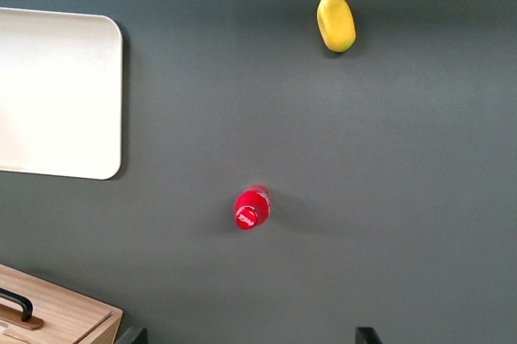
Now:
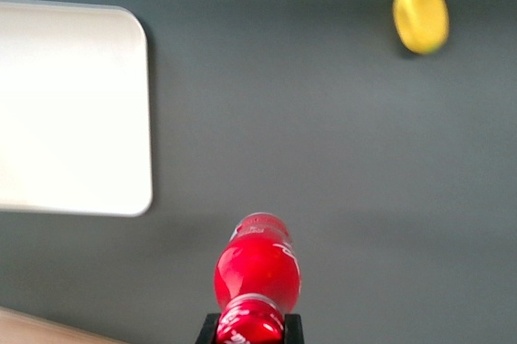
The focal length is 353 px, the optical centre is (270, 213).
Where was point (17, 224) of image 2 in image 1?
[12, 186]
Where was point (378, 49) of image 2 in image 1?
[306, 49]
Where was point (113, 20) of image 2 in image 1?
[98, 24]
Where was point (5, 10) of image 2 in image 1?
[18, 16]
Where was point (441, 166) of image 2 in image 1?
[363, 147]
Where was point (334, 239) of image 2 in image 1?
[273, 208]
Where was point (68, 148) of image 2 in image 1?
[57, 123]
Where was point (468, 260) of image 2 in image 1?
[392, 233]
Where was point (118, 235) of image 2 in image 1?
[92, 198]
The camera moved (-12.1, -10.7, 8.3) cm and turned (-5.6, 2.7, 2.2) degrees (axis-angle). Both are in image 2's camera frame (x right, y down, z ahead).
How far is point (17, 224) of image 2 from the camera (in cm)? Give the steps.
Match in image 1: (12, 186)
Lens distortion: small
Corrected for the turn = (12, 186) rotated by (5.6, -2.7, -2.2) degrees = (-19, 160)
Shift in y = 160 - 224 = -64 px
Pixels from centre = 160 - 213 = -53 px
Depth = (focal length × move down - pixels from centre × move ahead) / shift = (353 × (-10.7) - (-53) × 8.3) / (-64) = (-3777.1 - (-439.9)) / (-64) = -3337.2 / (-64) = 52.1 cm
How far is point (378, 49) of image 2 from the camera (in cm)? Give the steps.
Match in image 1: (306, 49)
Lens distortion: small
Corrected for the turn = (306, 49) rotated by (5.6, -2.7, -2.2) degrees = (283, 5)
Shift in x = 283 - 378 = -95 px
Pixels from centre = 283 - 270 = 13 px
Depth = (focal length × move right - pixels from centre × move ahead) / shift = (353 × (-12.1) - 13 × 8.3) / (-95) = (-4271.3 - 107.9) / (-95) = -4379.2 / (-95) = 46.1 cm
